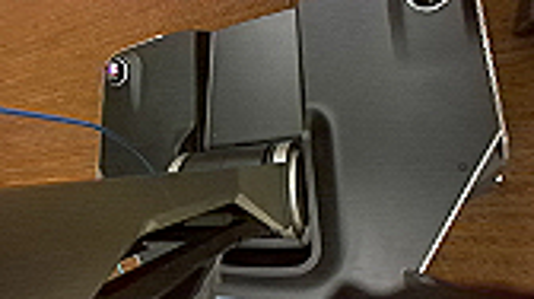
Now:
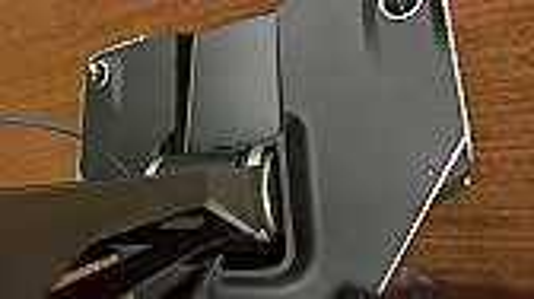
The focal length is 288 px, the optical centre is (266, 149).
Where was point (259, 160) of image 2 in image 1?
[284, 157]
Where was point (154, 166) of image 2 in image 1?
[176, 164]
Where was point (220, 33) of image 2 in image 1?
[240, 29]
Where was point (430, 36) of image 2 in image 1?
[461, 25]
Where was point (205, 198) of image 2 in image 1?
[236, 195]
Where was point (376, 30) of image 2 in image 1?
[403, 21]
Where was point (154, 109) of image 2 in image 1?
[174, 107]
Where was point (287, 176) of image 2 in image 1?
[313, 173]
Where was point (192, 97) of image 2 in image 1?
[211, 94]
